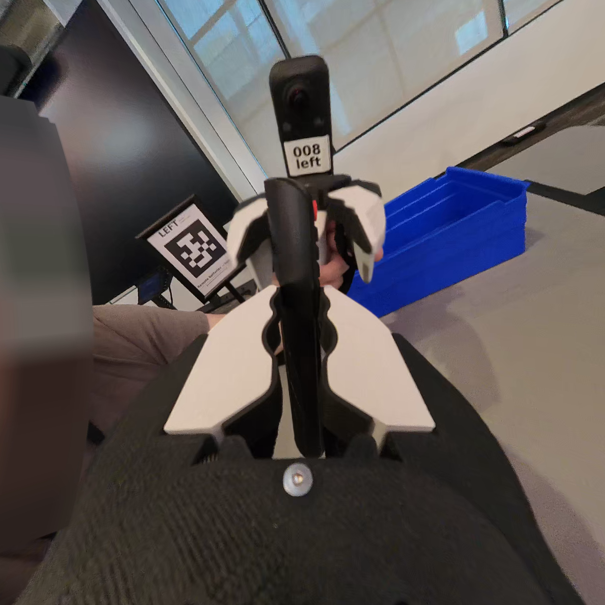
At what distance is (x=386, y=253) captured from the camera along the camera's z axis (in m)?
0.566

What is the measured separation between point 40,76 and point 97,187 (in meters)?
0.458

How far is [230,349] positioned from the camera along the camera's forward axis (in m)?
0.087

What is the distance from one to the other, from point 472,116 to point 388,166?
78.4 centimetres

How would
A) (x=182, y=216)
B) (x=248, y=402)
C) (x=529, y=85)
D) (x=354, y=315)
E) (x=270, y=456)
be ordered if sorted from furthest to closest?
(x=529, y=85) > (x=182, y=216) > (x=270, y=456) > (x=354, y=315) > (x=248, y=402)

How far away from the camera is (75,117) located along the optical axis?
1.205m

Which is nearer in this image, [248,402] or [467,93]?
[248,402]

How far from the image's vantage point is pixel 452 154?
96.37 inches

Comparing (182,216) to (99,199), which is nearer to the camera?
(182,216)

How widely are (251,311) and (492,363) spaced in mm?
295

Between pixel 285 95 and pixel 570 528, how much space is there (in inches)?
14.53

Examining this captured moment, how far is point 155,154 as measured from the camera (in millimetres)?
1275

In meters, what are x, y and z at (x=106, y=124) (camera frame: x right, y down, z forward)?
(-0.939, -0.853, 1.215)

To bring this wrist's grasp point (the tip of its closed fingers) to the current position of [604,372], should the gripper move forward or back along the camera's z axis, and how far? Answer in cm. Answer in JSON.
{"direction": "forward", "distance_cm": 7.7}

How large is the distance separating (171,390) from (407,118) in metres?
2.990

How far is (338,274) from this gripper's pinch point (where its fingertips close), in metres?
0.099

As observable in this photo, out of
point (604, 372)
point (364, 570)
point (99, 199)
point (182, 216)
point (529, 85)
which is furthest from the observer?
point (529, 85)

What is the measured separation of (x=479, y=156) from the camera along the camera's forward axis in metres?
2.464

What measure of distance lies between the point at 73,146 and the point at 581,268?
1921 mm

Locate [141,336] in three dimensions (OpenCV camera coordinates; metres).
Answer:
(-0.242, 0.051, 0.382)

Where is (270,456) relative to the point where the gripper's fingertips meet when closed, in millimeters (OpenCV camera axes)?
(-42, 214, 197)

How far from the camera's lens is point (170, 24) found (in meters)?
2.082

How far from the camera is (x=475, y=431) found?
0.205 ft

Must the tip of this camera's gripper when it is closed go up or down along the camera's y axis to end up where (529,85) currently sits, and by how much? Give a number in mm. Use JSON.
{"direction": "up", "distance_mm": 1827}

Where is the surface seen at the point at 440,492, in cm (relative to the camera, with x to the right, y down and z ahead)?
(2.6, 3.6, 4.8)

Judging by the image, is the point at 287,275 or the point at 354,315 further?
the point at 287,275

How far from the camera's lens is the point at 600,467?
0.185m
